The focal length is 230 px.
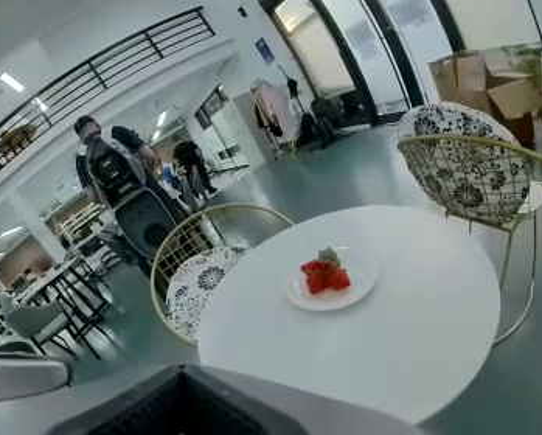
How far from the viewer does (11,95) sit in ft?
8.314

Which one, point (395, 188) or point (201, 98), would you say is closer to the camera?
point (395, 188)

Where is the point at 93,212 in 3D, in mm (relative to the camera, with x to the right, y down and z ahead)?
(-3313, -213, 3652)

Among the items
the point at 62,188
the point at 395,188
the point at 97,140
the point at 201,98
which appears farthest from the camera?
the point at 201,98

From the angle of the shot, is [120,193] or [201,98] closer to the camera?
[120,193]

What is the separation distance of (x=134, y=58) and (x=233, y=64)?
205.0 cm

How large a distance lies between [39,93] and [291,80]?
15.439 ft

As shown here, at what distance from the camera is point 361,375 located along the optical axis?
0.246m

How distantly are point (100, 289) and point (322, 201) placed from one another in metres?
3.253

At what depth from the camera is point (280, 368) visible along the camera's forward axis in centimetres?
28.6

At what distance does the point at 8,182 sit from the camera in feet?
8.651

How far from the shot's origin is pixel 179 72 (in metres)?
4.278

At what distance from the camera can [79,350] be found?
152.3 cm

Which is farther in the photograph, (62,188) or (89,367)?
(62,188)

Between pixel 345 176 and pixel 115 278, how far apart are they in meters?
3.483

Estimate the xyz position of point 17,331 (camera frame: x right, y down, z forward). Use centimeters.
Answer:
(-183.0, 82.7, 93.6)

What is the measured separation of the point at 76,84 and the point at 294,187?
14.865ft

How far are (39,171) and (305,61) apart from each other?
5.339 m

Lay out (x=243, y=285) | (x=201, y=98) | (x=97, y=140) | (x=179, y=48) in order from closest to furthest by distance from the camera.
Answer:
(x=243, y=285), (x=97, y=140), (x=179, y=48), (x=201, y=98)

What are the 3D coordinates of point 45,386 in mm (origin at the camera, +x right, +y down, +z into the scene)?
(-162, 129, 94)

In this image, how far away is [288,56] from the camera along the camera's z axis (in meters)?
4.126

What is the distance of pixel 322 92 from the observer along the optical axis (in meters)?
4.332

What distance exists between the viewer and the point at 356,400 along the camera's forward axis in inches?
8.68
